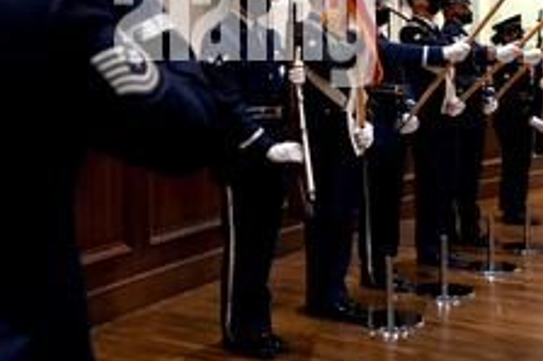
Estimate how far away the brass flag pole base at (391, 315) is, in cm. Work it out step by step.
Endpoints: (392, 256), (392, 341)
Real size ~ 31.8 cm
Size in the image = 341 - 256 = 85 px
Focal length ~ 880 px
Depth = focal length * real size / size in the image = 880 * 31.8 / 85 = 329.2 cm
